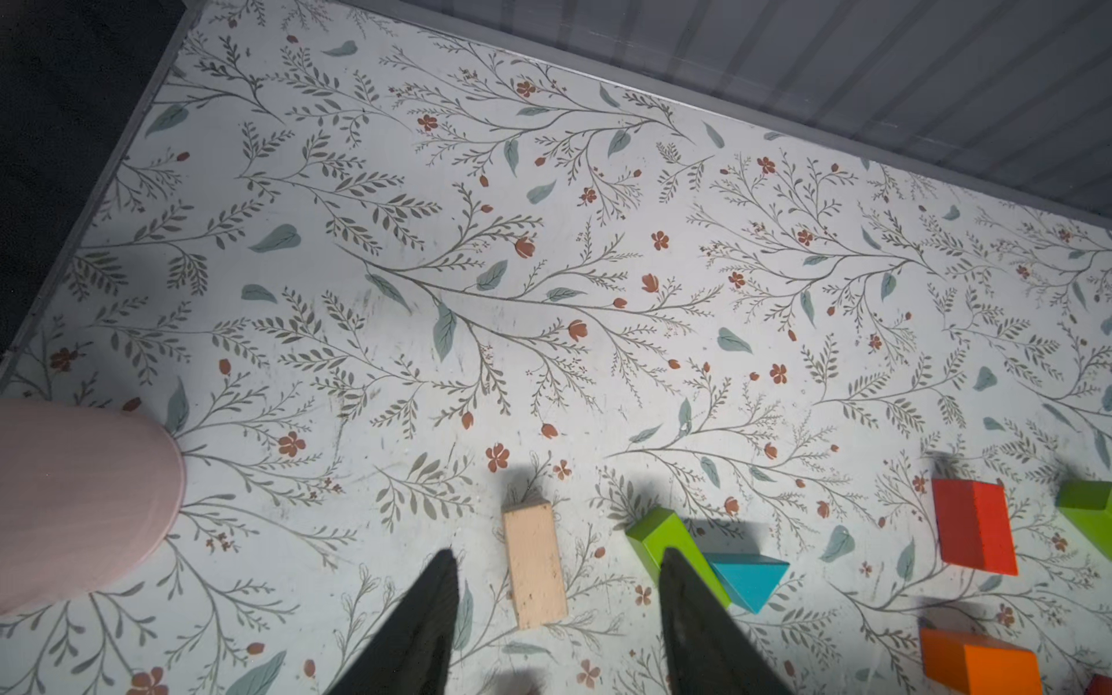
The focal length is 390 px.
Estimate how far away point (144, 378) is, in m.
0.233
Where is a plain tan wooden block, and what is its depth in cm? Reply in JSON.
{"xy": [530, 525], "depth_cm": 22.8}
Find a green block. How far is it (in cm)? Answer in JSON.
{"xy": [658, 531], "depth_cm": 23.8}
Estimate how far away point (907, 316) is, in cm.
35.9
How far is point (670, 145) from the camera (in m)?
0.358
